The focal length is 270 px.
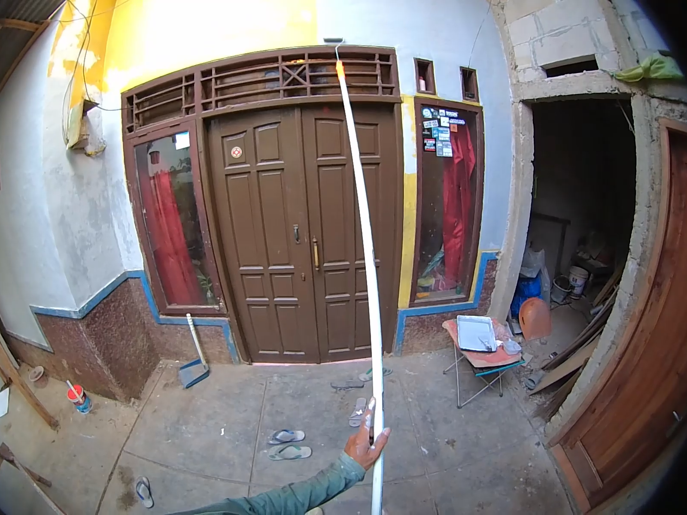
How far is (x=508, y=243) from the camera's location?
5.526 feet

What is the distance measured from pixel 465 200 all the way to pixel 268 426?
202.1cm

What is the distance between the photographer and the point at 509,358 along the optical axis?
4.344 ft

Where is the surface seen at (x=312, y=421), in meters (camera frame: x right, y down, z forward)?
(-0.177, 1.059, 1.464)

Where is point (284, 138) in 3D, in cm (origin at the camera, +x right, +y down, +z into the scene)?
(-34.5, -72.3, 145.7)

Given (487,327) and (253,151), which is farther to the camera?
(487,327)

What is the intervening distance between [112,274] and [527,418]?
3.079 m

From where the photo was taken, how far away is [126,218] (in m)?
1.394

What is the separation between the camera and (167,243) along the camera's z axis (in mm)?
1721

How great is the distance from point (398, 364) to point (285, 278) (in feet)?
3.627

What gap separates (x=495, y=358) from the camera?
134.5 cm

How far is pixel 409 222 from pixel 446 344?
1153 mm

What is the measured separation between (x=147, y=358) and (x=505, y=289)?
2.965 metres

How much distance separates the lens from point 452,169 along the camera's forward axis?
5.294 ft

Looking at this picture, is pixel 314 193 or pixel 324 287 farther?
pixel 324 287

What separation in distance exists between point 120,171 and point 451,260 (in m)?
2.508

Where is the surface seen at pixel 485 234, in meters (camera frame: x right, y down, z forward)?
(1.042, -0.167, 1.735)

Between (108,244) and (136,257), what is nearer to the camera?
(108,244)

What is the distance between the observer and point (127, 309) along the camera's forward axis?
151.8 cm

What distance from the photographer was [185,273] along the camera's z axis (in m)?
1.770

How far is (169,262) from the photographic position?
70.33 inches
